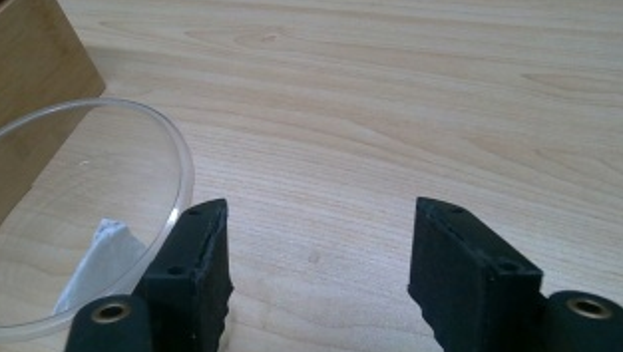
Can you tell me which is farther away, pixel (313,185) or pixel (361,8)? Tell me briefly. Pixel (361,8) is more distant.
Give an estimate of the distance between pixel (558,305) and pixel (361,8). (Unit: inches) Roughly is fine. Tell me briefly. It's about 11 inches.
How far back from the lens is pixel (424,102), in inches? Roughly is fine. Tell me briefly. 10 inches, roughly.
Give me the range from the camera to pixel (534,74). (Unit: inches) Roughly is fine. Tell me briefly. The depth is 10 inches.
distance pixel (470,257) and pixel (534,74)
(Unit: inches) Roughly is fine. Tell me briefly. Roughly 8 inches.
